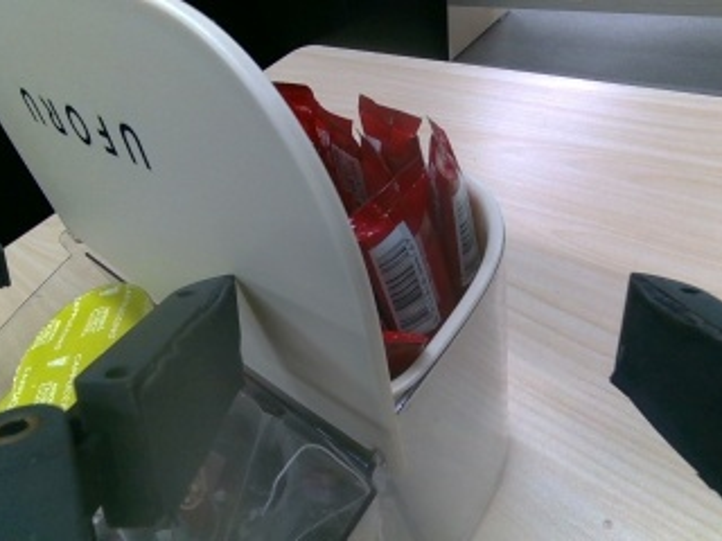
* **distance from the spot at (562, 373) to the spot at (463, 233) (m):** 0.145
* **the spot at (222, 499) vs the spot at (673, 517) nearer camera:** spot at (222, 499)
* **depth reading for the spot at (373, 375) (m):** 0.088
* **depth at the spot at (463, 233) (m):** 0.126
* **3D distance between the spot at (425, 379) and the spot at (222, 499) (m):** 0.067
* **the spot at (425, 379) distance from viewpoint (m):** 0.103
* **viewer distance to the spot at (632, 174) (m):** 0.314
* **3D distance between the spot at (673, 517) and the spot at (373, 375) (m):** 0.172
